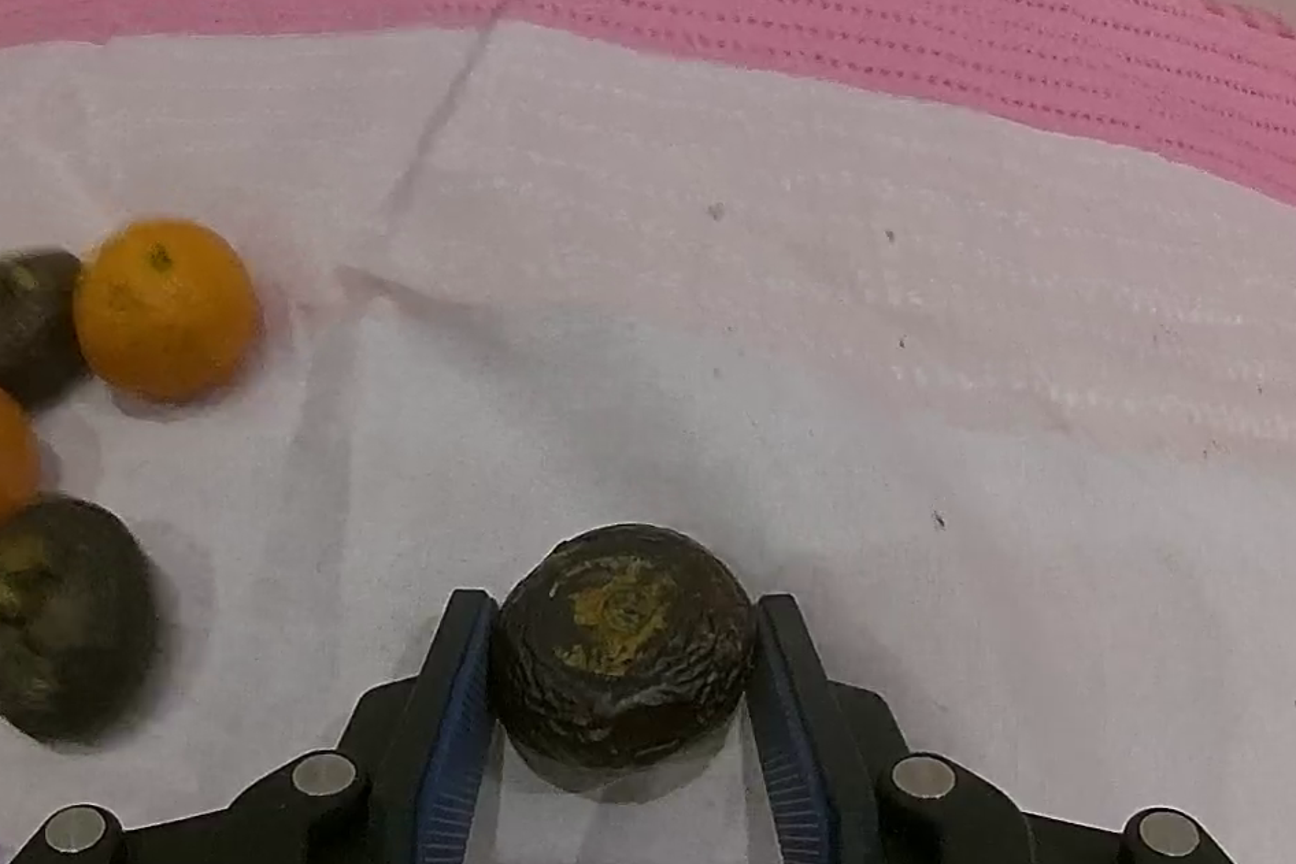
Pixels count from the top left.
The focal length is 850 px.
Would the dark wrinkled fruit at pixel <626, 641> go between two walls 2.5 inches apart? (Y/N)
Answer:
Y.
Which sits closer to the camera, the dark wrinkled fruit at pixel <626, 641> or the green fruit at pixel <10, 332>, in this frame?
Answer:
The dark wrinkled fruit.
